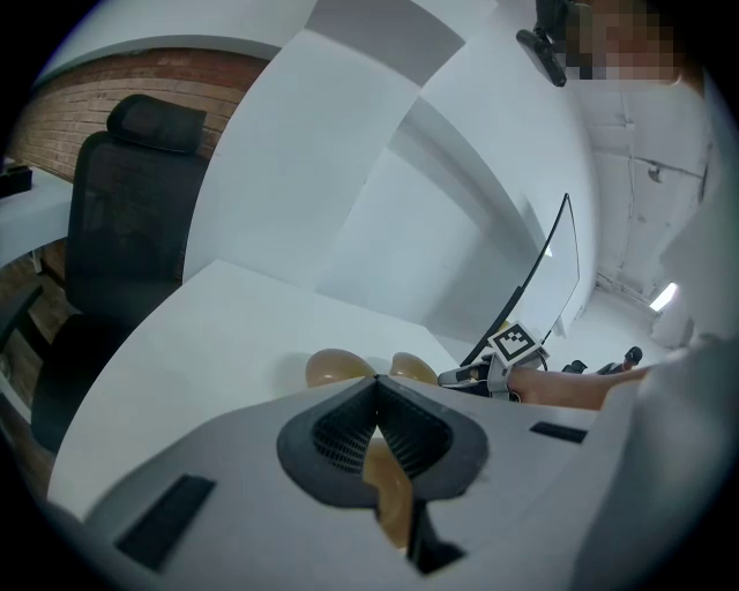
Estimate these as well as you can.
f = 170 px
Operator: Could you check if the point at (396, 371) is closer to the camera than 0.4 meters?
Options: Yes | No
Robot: Yes
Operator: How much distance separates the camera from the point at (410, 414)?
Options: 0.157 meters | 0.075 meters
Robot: 0.075 meters
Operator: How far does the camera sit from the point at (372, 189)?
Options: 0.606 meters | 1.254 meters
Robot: 0.606 meters
